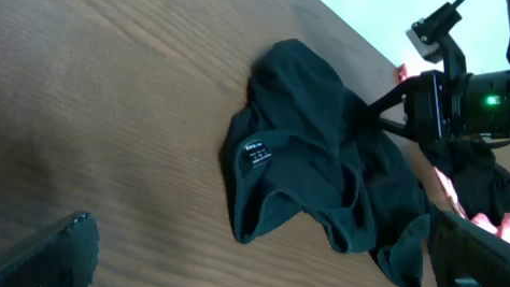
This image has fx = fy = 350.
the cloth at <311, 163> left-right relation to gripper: right
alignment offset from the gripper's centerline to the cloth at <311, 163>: 5.4 cm right, then 13.2 cm down
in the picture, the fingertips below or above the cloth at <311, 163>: below
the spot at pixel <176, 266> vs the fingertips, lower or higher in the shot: lower
